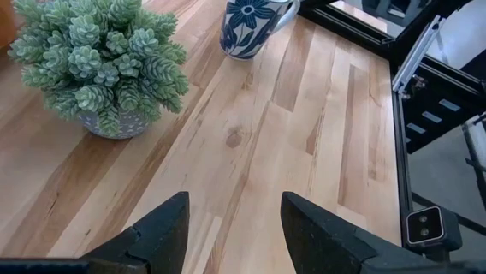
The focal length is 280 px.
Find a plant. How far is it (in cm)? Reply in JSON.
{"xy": [97, 52], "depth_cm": 19.9}
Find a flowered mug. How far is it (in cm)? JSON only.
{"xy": [255, 17], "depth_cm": 38.6}
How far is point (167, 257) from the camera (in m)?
0.070
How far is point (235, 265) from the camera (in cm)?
27.6
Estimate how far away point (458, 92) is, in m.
0.610
